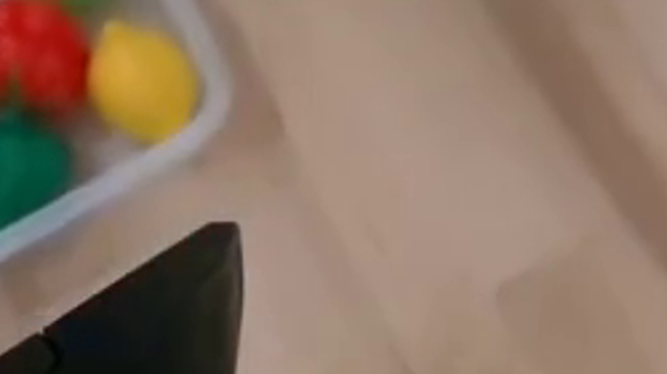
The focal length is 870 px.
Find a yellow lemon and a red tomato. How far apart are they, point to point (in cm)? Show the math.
Yellow lemon: pixel (145, 89), depth ~ 36.3 cm
Red tomato: pixel (20, 46), depth ~ 35.1 cm
Offset across the image ~ 5.1 cm
Depth offset = 36.3 - 35.1 = 1.2 cm
Distance = sqrt(offset across the image**2 + depth offset**2) = sqrt(5.1**2 + 1.2**2) = 5.2 cm
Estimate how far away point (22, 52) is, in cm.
35.2
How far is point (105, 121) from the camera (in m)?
0.398
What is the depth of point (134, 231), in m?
0.387
